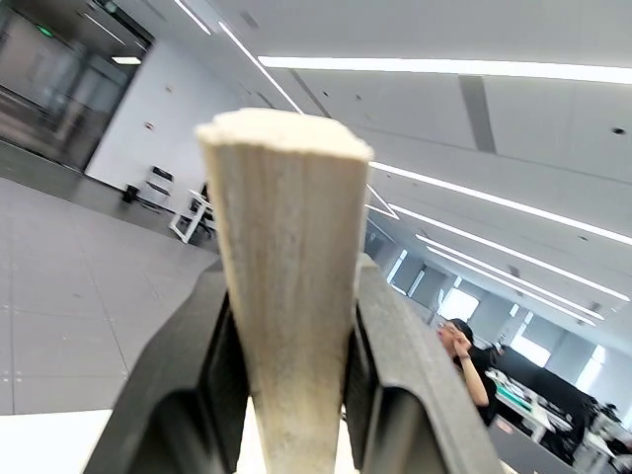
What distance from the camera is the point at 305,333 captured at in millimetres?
62

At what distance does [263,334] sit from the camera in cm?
6.2

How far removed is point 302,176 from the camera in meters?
0.050

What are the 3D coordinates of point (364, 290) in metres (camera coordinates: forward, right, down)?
(0.065, 0.011, 0.009)

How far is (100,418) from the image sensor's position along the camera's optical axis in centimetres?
42.9

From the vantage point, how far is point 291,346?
0.064 metres

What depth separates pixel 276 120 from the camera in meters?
0.057

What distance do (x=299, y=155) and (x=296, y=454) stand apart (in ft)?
0.268

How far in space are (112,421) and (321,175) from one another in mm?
51

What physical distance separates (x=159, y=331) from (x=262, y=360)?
2.2 cm

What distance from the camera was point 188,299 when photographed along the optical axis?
0.064 metres

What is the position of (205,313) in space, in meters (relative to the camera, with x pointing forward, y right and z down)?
(0.061, -0.022, 0.013)

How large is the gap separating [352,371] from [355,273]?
2.3 centimetres

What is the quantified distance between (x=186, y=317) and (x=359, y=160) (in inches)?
1.78

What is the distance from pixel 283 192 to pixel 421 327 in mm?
38

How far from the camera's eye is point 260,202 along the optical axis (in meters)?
0.051

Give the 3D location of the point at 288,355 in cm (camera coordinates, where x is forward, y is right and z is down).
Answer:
(6.5, -0.5, 2.3)

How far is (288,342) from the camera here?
6.3cm
